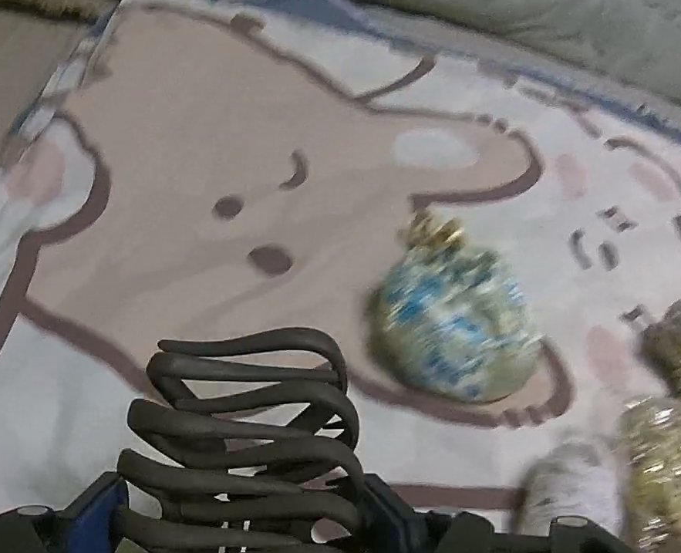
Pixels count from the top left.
(1) What is the depth value of the surface at (504, 155)?
Solution: about 43.1 centimetres
(2) What is the depth value of the surface at (351, 133)?
Solution: about 41.3 centimetres
(3) What is the depth value of the surface at (420, 244)?
Solution: about 32.7 centimetres
(4) What is the depth value of the surface at (96, 162)?
Solution: about 32.2 centimetres
(5) What is the depth value of the surface at (549, 119)?
Solution: about 47.8 centimetres
(6) What is the depth value of the surface at (656, 259)?
Solution: about 40.0 centimetres
(7) If I'm looking through this camera, how far away is the surface at (663, 516)?
Solution: about 21.9 centimetres
(8) Give the 3D distance separating the surface at (504, 155) and the surface at (656, 259).
Solution: about 14.4 centimetres
